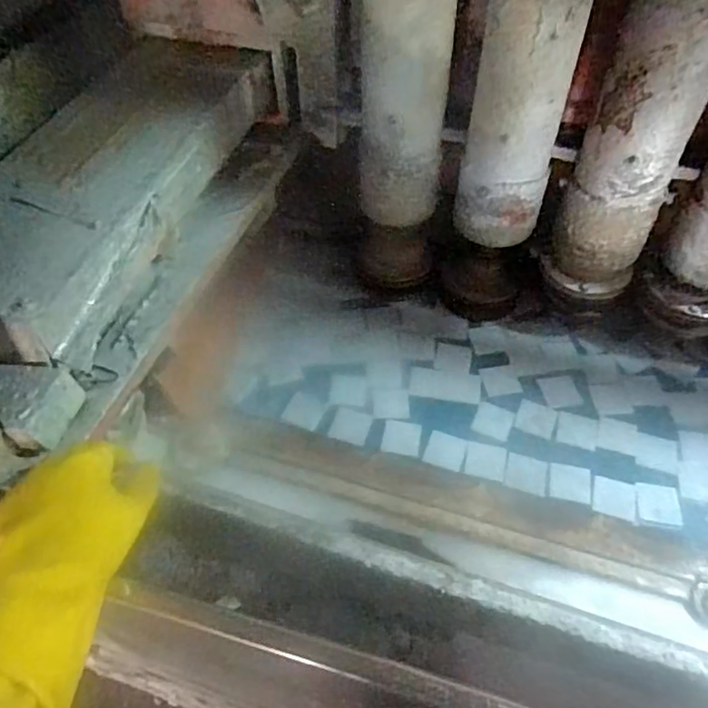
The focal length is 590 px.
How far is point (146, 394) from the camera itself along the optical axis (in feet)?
2.401

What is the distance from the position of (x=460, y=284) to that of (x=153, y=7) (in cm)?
50.6

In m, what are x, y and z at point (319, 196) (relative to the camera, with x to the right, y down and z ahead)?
(-0.050, -0.226, 0.847)

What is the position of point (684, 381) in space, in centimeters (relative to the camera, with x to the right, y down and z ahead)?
(43.5, 3.6, 77.4)

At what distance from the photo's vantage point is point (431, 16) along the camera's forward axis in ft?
1.857

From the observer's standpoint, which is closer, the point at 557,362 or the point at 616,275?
the point at 616,275

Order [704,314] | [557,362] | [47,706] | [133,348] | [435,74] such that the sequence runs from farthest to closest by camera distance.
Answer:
1. [557,362]
2. [704,314]
3. [435,74]
4. [133,348]
5. [47,706]

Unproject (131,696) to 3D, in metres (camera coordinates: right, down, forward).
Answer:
(-0.369, 0.567, 0.975)

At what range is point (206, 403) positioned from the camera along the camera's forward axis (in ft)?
2.479

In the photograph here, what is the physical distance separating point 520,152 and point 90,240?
44.3cm

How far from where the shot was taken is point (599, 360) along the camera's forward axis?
2.638 feet

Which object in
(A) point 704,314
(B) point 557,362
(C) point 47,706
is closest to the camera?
(C) point 47,706

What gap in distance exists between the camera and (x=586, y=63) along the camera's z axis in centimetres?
63.5

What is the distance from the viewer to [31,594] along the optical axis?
1.082 feet

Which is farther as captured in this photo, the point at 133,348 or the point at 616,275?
the point at 616,275

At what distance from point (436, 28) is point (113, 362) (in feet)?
1.467

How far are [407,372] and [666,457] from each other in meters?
0.333

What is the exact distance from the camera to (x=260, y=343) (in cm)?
83.0

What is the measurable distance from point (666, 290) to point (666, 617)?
1.233 feet

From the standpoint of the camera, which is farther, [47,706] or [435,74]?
[435,74]

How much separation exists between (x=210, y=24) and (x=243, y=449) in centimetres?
48.9

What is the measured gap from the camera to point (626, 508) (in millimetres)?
672

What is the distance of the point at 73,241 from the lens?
491mm
